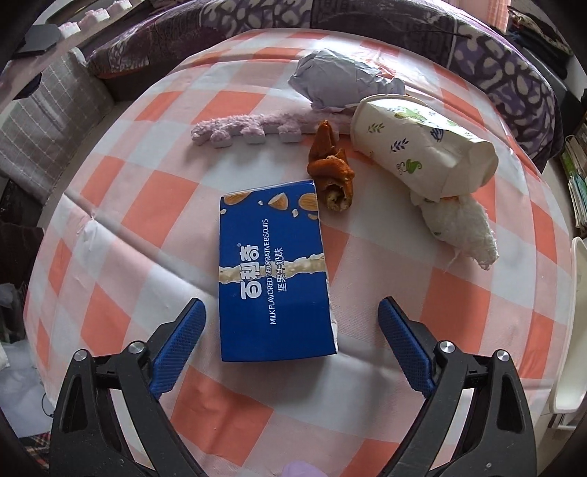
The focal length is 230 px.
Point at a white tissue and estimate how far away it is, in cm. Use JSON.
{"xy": [461, 229], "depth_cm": 10.1}
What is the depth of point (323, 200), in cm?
13.9
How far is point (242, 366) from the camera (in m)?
0.108
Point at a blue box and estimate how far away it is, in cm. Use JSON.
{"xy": [273, 272], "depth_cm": 10.7}
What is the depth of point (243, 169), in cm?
15.4
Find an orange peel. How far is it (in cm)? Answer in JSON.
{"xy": [331, 173], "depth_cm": 12.2}
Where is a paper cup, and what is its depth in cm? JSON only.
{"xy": [418, 154], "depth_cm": 9.5}
